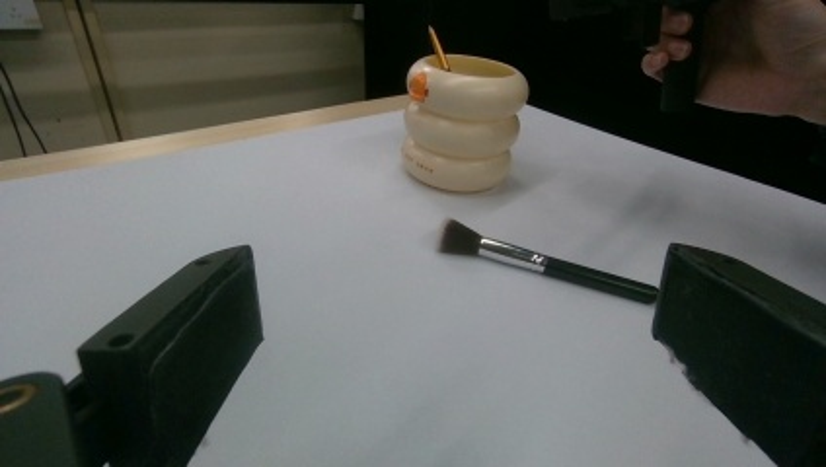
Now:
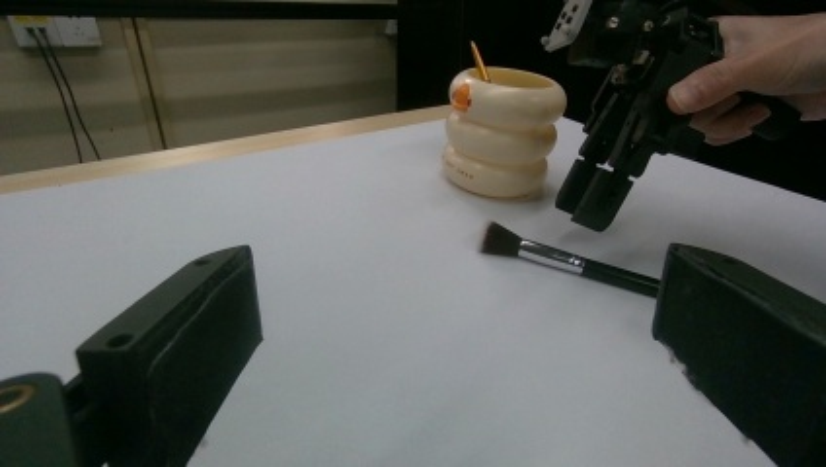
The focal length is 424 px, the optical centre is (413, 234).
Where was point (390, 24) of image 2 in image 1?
[357, 9]
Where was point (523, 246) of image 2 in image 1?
[482, 244]
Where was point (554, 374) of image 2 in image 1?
[512, 384]
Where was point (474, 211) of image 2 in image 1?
[434, 206]
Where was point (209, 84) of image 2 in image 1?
[166, 72]
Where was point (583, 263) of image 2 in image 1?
[545, 261]
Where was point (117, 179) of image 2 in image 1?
[41, 179]
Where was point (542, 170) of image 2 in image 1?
[505, 162]
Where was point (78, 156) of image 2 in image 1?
[22, 150]
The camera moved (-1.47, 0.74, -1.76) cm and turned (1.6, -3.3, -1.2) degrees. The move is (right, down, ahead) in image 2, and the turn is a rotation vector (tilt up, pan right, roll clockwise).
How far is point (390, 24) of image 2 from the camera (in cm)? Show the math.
Same point in image 1: (357, 9)
Lens distortion: small
Corrected for the turn = (357, 9) rotated by (-1.6, 3.3, 1.2) degrees = (387, 24)
Disparity in x = 387 - 390 = -3 px, too small to triangulate
Depth by eye ~ 176.4 cm
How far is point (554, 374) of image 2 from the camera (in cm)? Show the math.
Same point in image 1: (512, 384)
Lens distortion: small
Corrected for the turn = (512, 384) rotated by (-1.6, 3.3, 1.2) degrees = (536, 402)
Disparity in y = 402 - 374 = 28 px
Pixels from centre = 402 - 234 = 168 px
Depth = (focal length * move down - pixels from centre * move ahead) / disparity = (424 * 0.74 - 168 * (-1.76)) / 28 = (313.76 - (-295.68)) / 28 = 609.44 / 28 = 21.8 cm
